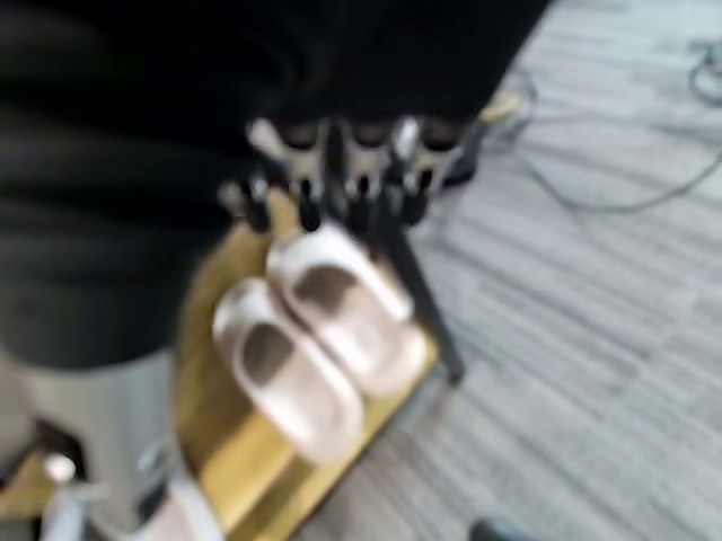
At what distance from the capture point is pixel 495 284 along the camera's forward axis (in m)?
0.69

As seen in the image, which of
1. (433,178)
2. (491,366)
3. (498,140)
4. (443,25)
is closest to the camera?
(443,25)

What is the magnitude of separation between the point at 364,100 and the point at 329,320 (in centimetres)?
29.8

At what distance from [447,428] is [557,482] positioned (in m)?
0.17

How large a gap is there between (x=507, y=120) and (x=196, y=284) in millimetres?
809

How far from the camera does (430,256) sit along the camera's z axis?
770mm

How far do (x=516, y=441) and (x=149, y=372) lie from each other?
621 millimetres

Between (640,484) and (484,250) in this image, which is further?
(484,250)

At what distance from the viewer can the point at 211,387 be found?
452mm

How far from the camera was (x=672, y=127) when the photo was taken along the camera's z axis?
2.249 feet

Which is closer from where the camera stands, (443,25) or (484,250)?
(443,25)

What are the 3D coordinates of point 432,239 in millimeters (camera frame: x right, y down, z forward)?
(193, -105, 787)

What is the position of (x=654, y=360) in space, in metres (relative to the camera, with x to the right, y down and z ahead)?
(0.468, 0.111, 0.539)

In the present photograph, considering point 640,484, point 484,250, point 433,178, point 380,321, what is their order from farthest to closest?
point 484,250 → point 640,484 → point 380,321 → point 433,178

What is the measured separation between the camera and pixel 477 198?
78.9 centimetres

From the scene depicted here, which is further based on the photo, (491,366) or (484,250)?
(484,250)

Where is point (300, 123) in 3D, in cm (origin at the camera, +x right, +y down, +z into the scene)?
(-1.1, -4.1, 9.0)

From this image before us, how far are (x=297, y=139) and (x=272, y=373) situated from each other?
0.29 m

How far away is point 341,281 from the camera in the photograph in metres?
0.37

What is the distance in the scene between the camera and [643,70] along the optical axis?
769 mm

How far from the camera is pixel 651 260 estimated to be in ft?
1.97

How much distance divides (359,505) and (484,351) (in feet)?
1.14

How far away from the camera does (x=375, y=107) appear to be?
3.20 inches
